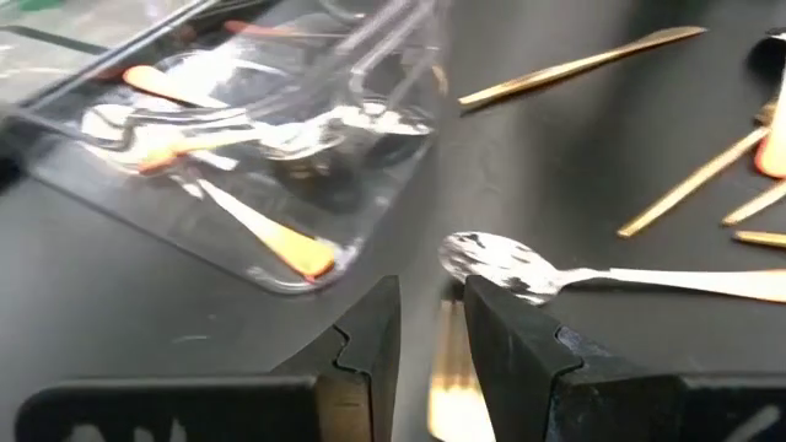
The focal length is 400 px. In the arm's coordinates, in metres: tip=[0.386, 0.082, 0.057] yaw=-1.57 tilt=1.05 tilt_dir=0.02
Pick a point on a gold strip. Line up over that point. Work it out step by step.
Gold strip: at (448, 373)
Spot straight below the gripper: (427, 369)
Gap right in the picture ≈ 0.008 m
Gap up in the picture ≈ -0.002 m
Picture right, in the arm's axes = (cos(yaw), sin(yaw)) = (cos(-1.57), sin(-1.57)) = (0.001, -1.000)
Picture up, in the arm's axes = (-sin(yaw), cos(yaw)) = (1.000, 0.001)
Move = gap right × picture right + gap up × picture up = 0.008 × (0.001, -1.000) + (-0.002) × (1.000, 0.001) = (-0.002, -0.008) m
Goal = tip + move = (0.386, 0.082) + (-0.002, -0.008) = (0.384, 0.074) m
Length of the move = √((-0.002)² + (-0.008)²) = 0.008 m
Lined up to begin with (within 0.02 m)? 0.008 < 0.02, so yes
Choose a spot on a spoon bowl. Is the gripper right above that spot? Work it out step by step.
Spoon bowl: at (491, 260)
Spot straight below the gripper: (427, 369)
Gap right in the picture ≈ 0.028 m
Gap up in the picture ≈ 0.038 m
Picture right, in the arm's axes = (cos(yaw), sin(yaw)) = (cos(-1.57), sin(-1.57)) = (0.001, -1.000)
Picture up, in the arm's axes = (-sin(yaw), cos(yaw)) = (1.000, 0.001)
Move = gap right × picture right + gap up × picture up = 0.028 × (0.001, -1.000) + 0.038 × (1.000, 0.001) = (0.038, -0.028) m
Goal = tip + move = (0.386, 0.082) + (0.038, -0.028) = (0.424, 0.054) m
Length of the move = √(0.038² + (-0.028)²) = 0.047 m
Lined up (within 0.02 m)? 0.047 ≥ 0.02, so no
